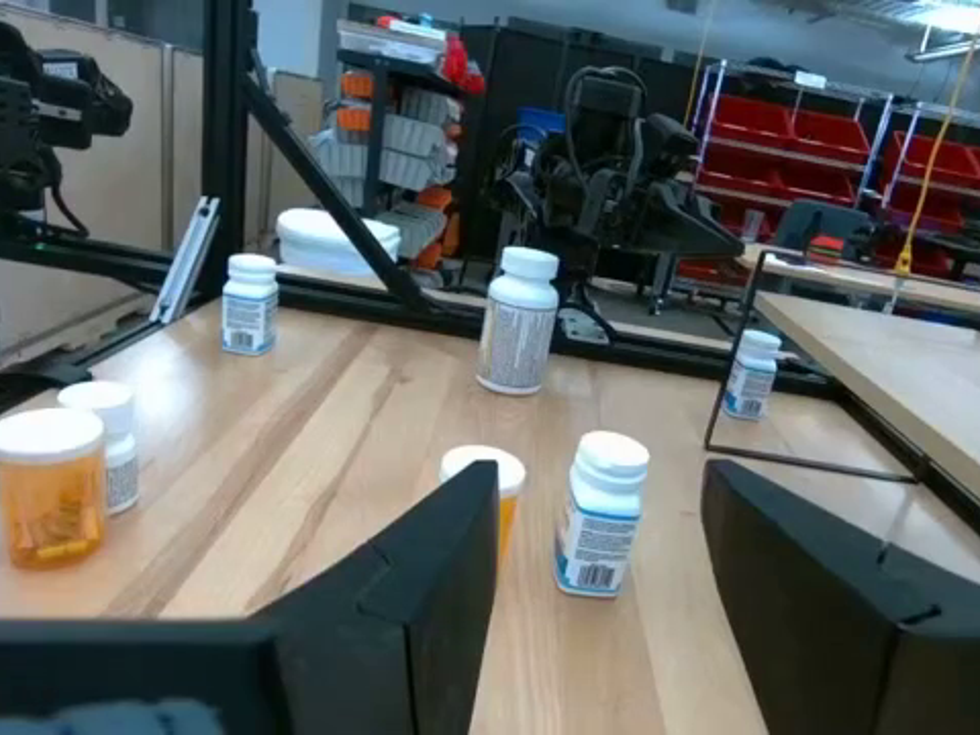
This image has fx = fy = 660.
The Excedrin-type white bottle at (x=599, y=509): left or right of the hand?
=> right
